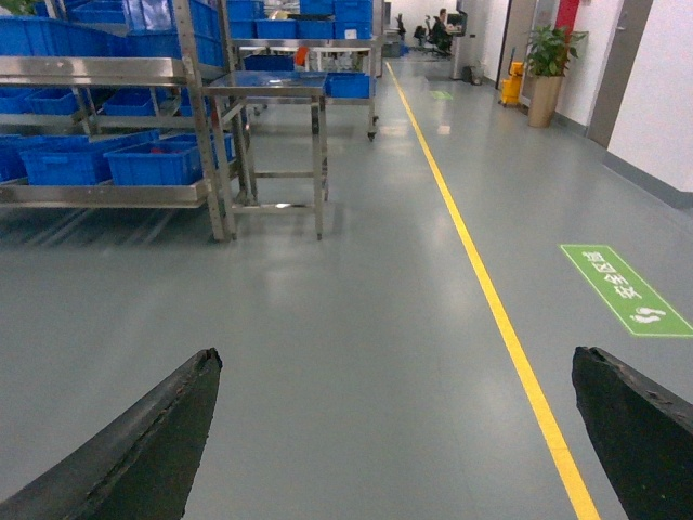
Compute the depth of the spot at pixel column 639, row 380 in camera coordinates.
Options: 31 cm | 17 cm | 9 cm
9 cm
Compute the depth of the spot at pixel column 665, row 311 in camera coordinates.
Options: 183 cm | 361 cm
183 cm
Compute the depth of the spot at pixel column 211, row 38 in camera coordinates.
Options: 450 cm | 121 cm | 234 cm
234 cm
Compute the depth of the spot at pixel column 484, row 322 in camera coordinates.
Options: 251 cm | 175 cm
175 cm
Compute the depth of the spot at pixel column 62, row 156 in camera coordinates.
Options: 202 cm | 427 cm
202 cm
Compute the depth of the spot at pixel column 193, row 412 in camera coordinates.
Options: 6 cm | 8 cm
8 cm
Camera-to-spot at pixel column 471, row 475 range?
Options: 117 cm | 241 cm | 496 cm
117 cm
